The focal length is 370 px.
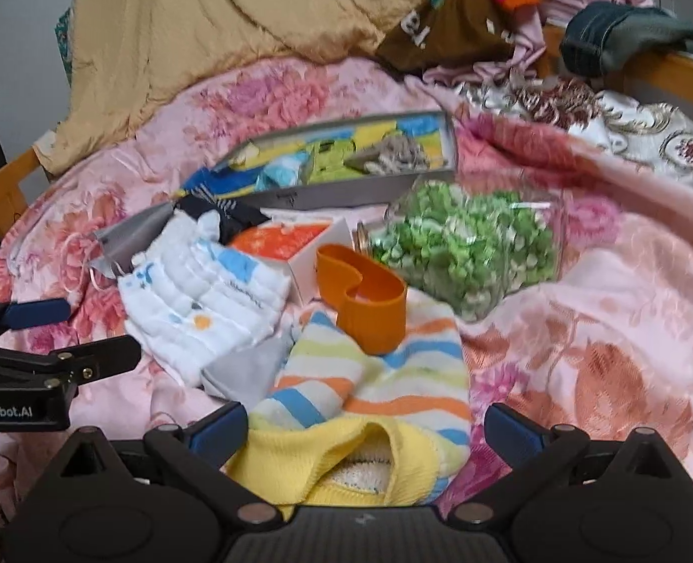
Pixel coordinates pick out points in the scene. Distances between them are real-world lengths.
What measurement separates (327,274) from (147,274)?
151 millimetres

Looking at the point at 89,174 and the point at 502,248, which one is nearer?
the point at 502,248

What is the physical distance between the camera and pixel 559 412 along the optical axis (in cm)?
16.5

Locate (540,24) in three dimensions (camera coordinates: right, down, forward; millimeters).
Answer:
(346, -491, 497)

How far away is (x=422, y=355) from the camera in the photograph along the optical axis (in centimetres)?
21.3

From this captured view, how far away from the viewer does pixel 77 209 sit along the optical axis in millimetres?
444

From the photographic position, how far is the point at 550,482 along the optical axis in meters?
0.06

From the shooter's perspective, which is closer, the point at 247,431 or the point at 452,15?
the point at 247,431

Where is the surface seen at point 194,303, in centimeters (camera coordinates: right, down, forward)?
(-11.8, 1.6, 27.1)

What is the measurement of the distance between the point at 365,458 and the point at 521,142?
0.39 m

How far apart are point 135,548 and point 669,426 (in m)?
0.24

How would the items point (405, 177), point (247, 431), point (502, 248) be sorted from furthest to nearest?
point (405, 177), point (502, 248), point (247, 431)

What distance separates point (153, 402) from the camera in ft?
0.65

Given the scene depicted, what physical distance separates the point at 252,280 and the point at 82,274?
0.806 feet

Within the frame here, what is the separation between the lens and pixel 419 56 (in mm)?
691

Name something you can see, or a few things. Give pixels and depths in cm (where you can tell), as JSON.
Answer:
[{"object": "orange band", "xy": [366, 293]}, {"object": "striped sock", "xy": [361, 383], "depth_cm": 19.6}]

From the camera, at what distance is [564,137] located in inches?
12.56

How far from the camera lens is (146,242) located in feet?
1.07
